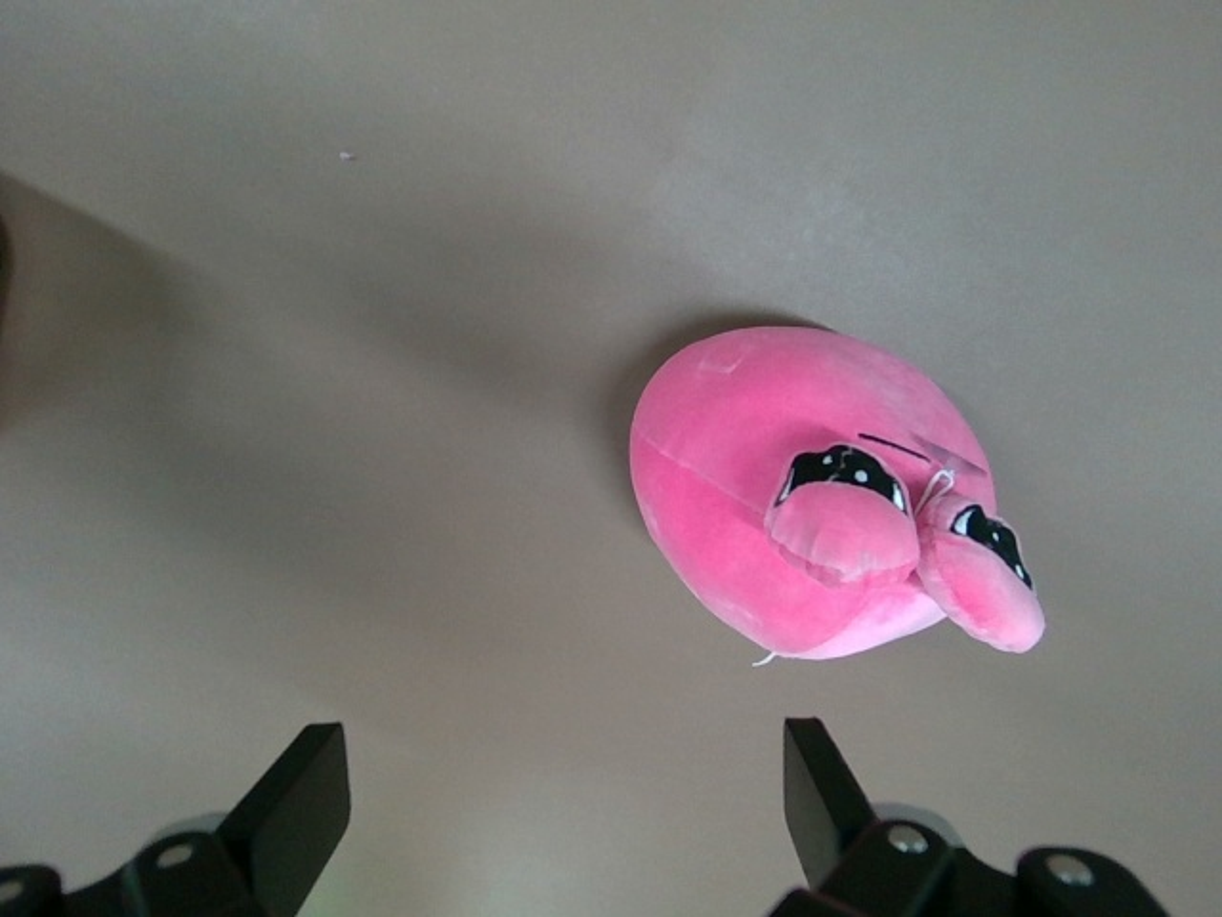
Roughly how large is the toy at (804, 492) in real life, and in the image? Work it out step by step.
Physical size ≈ 16.0 cm
Edge pixels: (638, 499), (991, 485)
Apparent size = √((991 − 638)² + (499 − 485)²) = 353 px
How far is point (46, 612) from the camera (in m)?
0.505
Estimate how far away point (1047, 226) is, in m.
0.396
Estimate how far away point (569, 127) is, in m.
0.393
